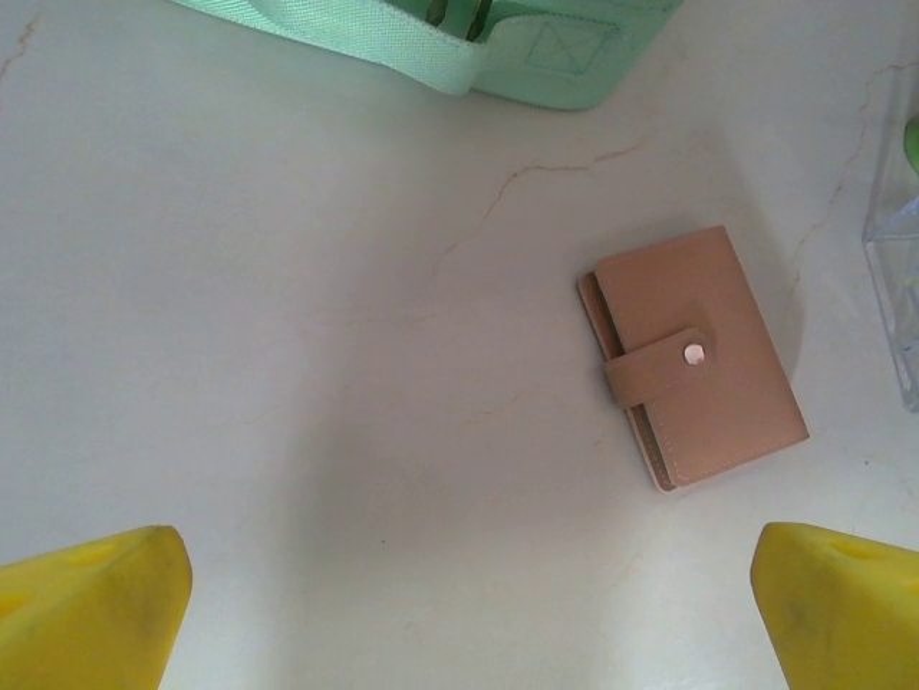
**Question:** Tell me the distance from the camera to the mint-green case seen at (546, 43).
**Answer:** 22 cm

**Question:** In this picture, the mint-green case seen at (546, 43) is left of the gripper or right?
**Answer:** right

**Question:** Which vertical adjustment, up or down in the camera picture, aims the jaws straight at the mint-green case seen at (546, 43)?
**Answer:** up

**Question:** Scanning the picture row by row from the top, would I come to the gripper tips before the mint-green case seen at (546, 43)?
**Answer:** no

